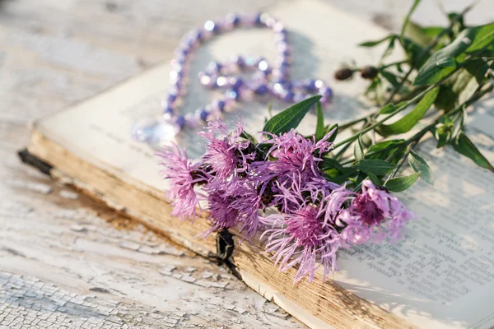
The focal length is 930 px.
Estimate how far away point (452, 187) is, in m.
0.451
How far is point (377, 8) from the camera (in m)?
0.671
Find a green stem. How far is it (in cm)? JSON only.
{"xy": [388, 116], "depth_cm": 44.4}
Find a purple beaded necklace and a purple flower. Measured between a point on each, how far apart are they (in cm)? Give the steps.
Purple beaded necklace: at (228, 79), depth ~ 55.2 cm
Purple flower: at (302, 233), depth ~ 38.8 cm
Difference across the image ~ 8.7 cm
Depth difference = 55.2 - 38.8 = 16.4 cm
Straight-line distance = sqrt(difference across the image**2 + depth difference**2) = sqrt(8.7**2 + 16.4**2) = 18.6 cm
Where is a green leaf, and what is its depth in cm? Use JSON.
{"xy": [444, 59], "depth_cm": 44.9}
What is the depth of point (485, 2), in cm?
64.9
